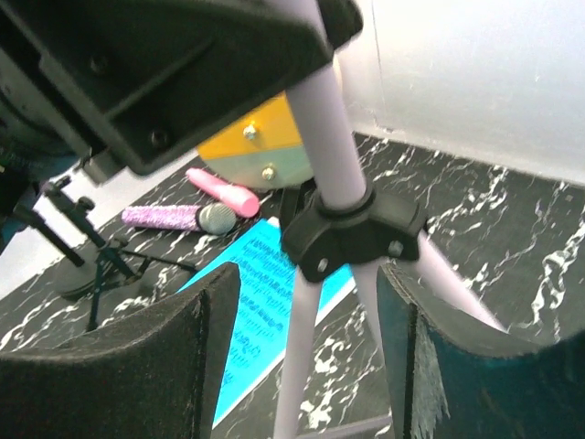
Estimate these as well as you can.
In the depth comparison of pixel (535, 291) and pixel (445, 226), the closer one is pixel (535, 291).
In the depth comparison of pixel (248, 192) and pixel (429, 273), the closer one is pixel (429, 273).
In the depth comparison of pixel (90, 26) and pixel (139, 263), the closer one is pixel (90, 26).
